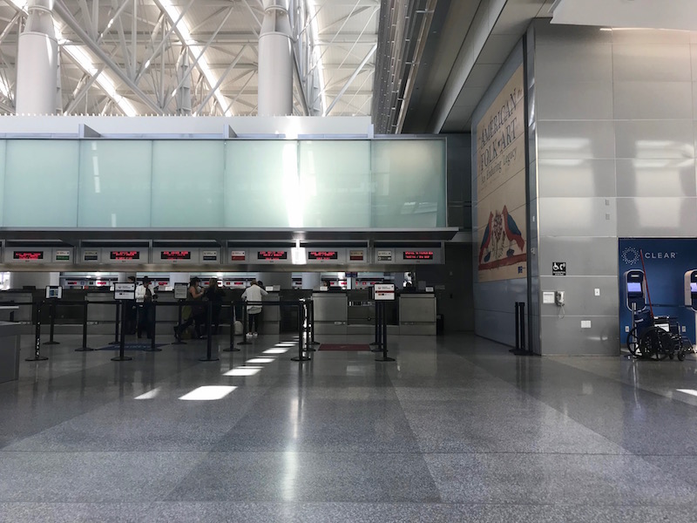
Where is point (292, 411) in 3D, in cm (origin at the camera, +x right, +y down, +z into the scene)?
(-57, 152, 548)

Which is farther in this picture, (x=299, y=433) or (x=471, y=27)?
(x=471, y=27)

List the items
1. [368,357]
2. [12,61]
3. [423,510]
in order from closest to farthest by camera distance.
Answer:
[423,510]
[368,357]
[12,61]

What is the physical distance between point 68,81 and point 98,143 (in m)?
25.9

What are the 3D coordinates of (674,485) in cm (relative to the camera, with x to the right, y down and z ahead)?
(203, 139, 337)

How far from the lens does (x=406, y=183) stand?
50.9 feet

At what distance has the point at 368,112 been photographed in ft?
166

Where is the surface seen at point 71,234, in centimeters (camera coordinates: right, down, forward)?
(-788, -76, 1542)

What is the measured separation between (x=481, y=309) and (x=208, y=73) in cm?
3099

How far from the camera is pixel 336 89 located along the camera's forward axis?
4541cm

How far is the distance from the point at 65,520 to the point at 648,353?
10250 millimetres

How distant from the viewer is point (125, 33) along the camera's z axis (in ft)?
104

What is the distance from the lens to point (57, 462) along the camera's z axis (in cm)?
379

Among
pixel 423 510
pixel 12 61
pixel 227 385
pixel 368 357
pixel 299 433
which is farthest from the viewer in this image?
pixel 12 61

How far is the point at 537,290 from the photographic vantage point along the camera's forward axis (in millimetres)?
10883

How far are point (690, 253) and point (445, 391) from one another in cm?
932

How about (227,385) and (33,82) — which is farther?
(33,82)

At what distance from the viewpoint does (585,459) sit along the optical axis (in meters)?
3.89

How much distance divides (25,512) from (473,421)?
144 inches

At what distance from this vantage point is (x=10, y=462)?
3781mm

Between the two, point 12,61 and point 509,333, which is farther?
point 12,61

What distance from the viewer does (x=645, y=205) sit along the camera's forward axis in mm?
10969

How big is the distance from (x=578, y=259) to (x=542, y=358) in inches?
85.8
